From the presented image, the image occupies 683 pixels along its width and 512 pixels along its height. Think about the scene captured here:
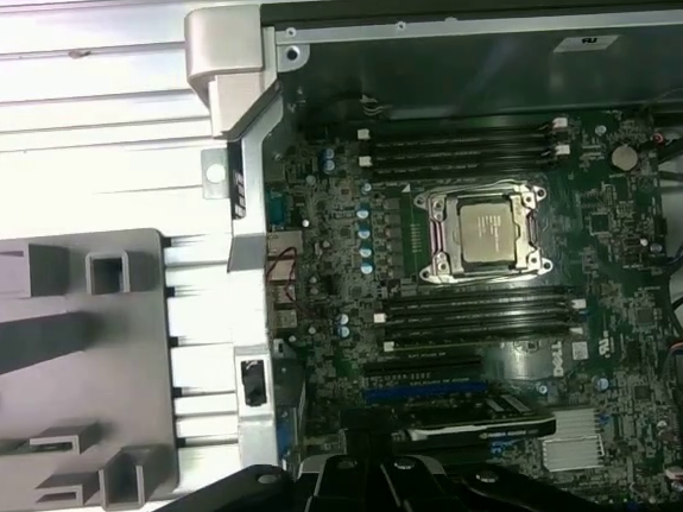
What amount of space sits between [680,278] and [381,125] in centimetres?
26.4

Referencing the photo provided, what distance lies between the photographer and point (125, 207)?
37.2 cm

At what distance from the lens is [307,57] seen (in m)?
0.214

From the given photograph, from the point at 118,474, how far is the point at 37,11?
36.9cm

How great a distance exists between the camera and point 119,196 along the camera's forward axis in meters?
0.372

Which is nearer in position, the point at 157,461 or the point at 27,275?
the point at 27,275

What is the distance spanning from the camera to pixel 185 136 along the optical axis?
37.5cm

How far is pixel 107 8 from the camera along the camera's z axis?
14.82 inches

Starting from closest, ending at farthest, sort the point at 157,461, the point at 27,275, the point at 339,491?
the point at 339,491 → the point at 27,275 → the point at 157,461

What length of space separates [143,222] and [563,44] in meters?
0.315

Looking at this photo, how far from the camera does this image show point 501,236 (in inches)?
13.96

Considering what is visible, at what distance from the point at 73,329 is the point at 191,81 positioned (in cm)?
22.8

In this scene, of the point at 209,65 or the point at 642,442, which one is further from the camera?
the point at 642,442

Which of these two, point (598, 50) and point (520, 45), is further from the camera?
point (598, 50)

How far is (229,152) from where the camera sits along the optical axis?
22.3 centimetres

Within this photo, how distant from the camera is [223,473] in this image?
1.206 feet

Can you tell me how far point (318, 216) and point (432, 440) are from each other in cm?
17.4

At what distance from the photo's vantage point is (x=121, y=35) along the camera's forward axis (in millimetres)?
376

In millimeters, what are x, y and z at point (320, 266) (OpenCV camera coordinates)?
(-16, 8, 357)

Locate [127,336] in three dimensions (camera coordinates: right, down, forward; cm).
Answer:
(-16.6, 6.3, 36.3)

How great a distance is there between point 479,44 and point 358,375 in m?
0.237

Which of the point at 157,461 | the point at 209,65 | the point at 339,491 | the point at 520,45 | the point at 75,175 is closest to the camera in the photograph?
the point at 339,491

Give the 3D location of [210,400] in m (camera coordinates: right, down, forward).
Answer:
(-0.103, 0.114, 0.368)
